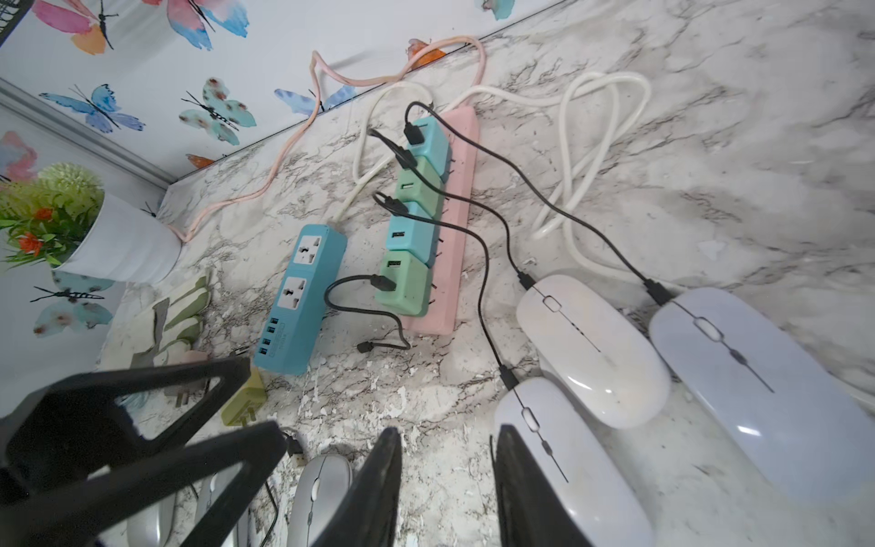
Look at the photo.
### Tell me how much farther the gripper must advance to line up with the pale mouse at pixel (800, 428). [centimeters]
4.6

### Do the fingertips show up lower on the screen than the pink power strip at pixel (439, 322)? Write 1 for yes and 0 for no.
1

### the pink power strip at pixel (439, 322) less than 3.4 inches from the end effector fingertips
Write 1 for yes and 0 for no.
0

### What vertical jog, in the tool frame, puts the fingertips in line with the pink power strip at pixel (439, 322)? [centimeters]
6.1 down

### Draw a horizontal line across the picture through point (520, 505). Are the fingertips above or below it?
above

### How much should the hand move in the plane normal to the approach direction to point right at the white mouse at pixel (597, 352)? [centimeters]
10.1 right; 4.4 down

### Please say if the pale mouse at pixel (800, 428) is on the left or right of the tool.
right

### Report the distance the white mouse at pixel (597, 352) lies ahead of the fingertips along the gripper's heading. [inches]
3.7

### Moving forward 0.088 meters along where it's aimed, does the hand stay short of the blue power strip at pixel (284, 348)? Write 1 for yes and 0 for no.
1

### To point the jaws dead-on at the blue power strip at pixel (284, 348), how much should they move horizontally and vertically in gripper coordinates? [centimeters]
16.3 left; 11.9 down

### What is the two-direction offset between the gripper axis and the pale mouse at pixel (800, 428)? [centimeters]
18.5 right; 5.0 down

